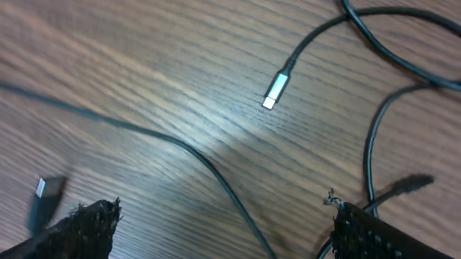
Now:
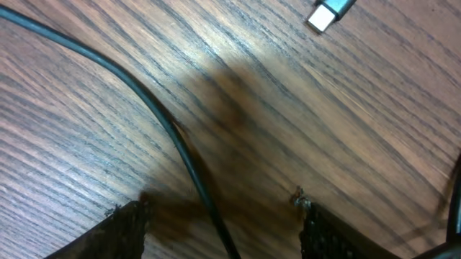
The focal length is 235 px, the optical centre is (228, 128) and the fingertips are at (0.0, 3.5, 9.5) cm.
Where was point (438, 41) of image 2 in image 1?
[330, 101]
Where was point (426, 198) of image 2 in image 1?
[353, 184]
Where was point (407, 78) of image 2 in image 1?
[321, 121]
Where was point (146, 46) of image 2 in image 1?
[186, 131]
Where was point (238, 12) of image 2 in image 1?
[228, 107]
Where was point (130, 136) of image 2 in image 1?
[183, 178]
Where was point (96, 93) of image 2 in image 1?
[164, 159]
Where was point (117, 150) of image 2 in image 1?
[177, 187]
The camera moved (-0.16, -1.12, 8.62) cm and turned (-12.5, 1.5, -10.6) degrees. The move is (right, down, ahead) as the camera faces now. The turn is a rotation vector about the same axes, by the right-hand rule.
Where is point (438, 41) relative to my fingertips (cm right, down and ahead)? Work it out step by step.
In image 1: (330, 101)
Lens distortion: small
With the camera's turn undone = (330, 101) rotated by (12.5, -1.5, 10.6) degrees = (335, 68)
Disparity in x = 335 - 438 = -103 px
Pixels from centre = 335 - 228 = 107 px
Depth = (focal length * move right - pixels from centre * move ahead) / disparity = (235 * (-0.16) - 107 * 8.62) / (-103) = (-37.6 - 922.34) / (-103) = -959.94 / (-103) = 9.3 cm
Right of the camera = (x - centre x) * depth / focal length = (438 - 228) * 9.3 / 235 = 8.3 cm
Down from the camera = (y - centre y) * depth / focal length = (41 - 128) * 9.3 / 235 = -3.4 cm
From the fingertips = (right, down, depth) - fingertips = (8.3, -3.4, 9.3) - (0.0, 3.5, 9.5) = (8.3, -6.9, -0.2) cm
Would closing now pinch that exact spot? no
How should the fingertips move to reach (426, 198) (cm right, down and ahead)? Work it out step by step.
In image 1: (353, 184)
Lens distortion: small
With the camera's turn undone = (353, 184) rotated by (12.5, -1.5, 10.6) degrees = (334, 152)
Disparity in x = 334 - 426 = -92 px
Pixels from centre = 334 - 228 = 106 px
Depth = (focal length * move right - pixels from centre * move ahead) / disparity = (235 * (-0.16) - 106 * 8.62) / (-92) = (-37.6 - 913.72) / (-92) = -951.32 / (-92) = 10.3 cm
Right of the camera = (x - centre x) * depth / focal length = (426 - 228) * 10.3 / 235 = 8.7 cm
Down from the camera = (y - centre y) * depth / focal length = (198 - 128) * 10.3 / 235 = 3.1 cm
From the fingertips = (right, down, depth) - fingertips = (8.7, 3.1, 10.3) - (0.0, 3.5, 9.5) = (8.7, -0.4, 0.8) cm
Would closing now pinch that exact spot? no
